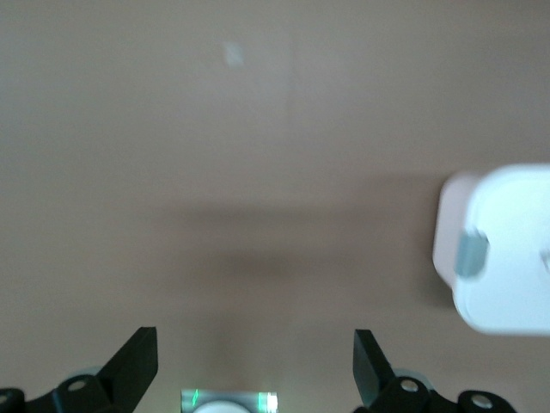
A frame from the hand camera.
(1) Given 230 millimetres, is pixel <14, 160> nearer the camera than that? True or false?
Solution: False
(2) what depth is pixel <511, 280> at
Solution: Pixel <511, 280> sits about 445 millimetres away.
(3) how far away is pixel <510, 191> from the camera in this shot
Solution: Somewhere near 426 millimetres.
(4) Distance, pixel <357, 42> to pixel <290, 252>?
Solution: Around 361 millimetres.
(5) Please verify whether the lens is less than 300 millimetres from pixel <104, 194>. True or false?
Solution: False
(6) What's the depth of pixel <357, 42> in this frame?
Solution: About 517 millimetres from the camera.
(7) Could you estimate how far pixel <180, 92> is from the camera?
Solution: It's about 538 millimetres away.
